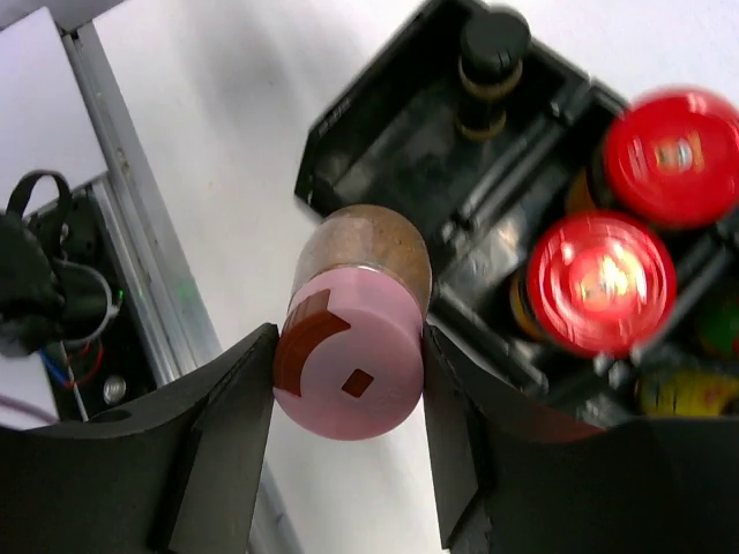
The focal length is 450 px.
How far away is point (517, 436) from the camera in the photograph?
5.7 centimetres

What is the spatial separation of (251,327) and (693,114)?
1.061 ft

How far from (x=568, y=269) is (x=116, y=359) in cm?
36.3

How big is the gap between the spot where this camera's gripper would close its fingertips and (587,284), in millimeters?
124

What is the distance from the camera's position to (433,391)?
0.117m

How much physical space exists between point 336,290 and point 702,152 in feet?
0.626

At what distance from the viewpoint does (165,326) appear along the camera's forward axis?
0.388 m

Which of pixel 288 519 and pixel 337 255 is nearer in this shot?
pixel 337 255

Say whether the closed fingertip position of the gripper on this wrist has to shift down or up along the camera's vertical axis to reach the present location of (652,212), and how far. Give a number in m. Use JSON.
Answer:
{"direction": "up", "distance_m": 0.050}

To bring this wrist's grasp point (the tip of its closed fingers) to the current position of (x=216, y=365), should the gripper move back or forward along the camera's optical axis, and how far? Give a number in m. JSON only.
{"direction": "back", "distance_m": 0.045}

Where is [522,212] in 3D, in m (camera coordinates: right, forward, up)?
(0.119, 0.351, 0.055)

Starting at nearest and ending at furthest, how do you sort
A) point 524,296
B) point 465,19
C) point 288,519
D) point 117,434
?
point 117,434 < point 524,296 < point 465,19 < point 288,519

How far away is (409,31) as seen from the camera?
303mm

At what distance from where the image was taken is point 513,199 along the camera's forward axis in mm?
298

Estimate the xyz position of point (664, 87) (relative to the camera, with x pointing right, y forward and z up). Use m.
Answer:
(0.230, 0.349, 0.154)

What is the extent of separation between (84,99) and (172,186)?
134mm

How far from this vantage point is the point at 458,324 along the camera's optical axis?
1.033 ft

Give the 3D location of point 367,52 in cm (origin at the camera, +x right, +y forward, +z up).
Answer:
(-0.2, 39.1, 20.1)

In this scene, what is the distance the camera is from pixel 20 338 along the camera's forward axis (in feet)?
0.962

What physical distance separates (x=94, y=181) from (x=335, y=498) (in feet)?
1.157

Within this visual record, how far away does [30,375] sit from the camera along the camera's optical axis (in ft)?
1.320

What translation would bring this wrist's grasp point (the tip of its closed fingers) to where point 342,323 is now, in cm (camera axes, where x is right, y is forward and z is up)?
(-0.1, -2.0, 0.5)

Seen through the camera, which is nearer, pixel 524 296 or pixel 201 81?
pixel 524 296

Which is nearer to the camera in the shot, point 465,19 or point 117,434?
point 117,434

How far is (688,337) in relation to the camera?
1.044 ft

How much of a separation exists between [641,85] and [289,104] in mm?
288

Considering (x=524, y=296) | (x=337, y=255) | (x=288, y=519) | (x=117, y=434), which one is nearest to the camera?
(x=117, y=434)
